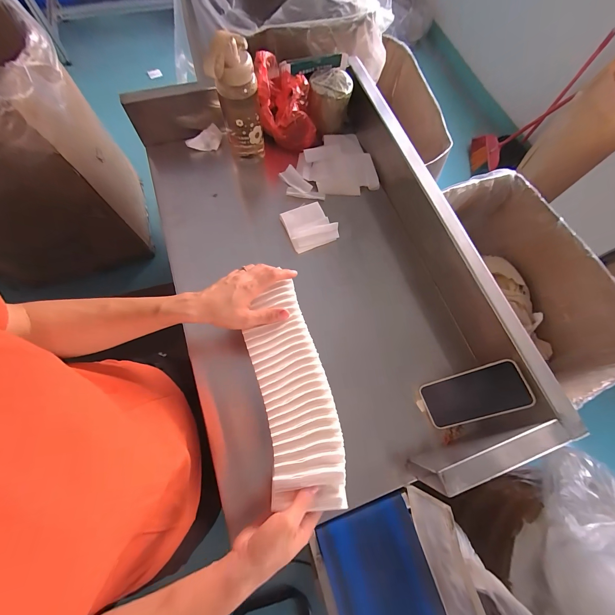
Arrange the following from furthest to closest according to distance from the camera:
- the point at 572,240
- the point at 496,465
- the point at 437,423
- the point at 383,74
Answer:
the point at 383,74 > the point at 572,240 > the point at 437,423 > the point at 496,465

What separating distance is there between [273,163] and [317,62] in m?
0.223

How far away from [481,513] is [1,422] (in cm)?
97.0

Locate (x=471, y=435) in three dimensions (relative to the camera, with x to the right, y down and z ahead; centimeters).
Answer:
(27.3, 21.3, 46.7)

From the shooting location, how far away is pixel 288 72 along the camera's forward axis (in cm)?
59.0

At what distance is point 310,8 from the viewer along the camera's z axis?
0.681 m

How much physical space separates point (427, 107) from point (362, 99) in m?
0.620

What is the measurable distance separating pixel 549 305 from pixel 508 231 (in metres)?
0.261

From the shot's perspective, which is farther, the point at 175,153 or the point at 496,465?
the point at 175,153

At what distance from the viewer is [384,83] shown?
1201 millimetres

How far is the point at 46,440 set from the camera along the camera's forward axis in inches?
8.03

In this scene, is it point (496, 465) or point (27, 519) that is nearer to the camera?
point (27, 519)

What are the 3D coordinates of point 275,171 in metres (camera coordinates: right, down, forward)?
(-0.075, -0.321, 0.658)

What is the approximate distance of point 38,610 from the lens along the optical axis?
0.170 meters

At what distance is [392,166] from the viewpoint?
2.094 feet

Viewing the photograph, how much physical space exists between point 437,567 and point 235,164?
83.8cm

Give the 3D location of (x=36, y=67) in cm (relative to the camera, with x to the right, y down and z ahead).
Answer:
(-81.3, -72.1, 84.0)

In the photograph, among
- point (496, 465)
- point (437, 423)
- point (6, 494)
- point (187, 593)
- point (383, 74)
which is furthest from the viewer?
point (383, 74)

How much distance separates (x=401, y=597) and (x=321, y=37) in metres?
1.093

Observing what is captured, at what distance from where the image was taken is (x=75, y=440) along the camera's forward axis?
8.74 inches

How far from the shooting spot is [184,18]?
3.633ft

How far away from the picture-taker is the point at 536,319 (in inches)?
35.04

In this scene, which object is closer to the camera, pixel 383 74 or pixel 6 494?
pixel 6 494
